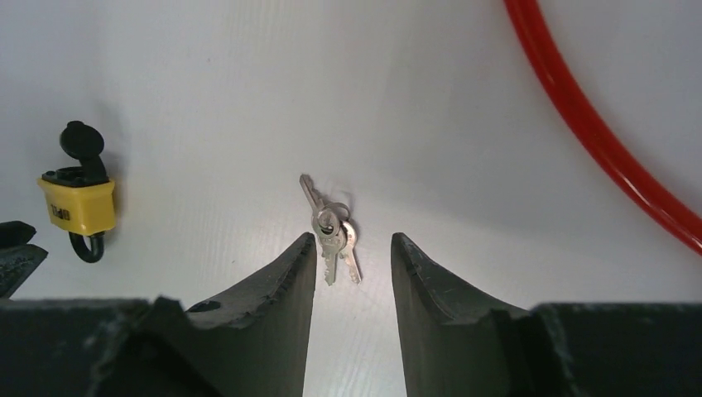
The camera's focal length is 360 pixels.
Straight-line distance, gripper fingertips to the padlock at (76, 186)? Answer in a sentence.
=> The gap between the jaw tips and the padlock at (76, 186) is about 195 millimetres.
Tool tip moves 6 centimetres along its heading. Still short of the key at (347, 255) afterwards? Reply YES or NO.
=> NO
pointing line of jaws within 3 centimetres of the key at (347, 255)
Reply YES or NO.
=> NO
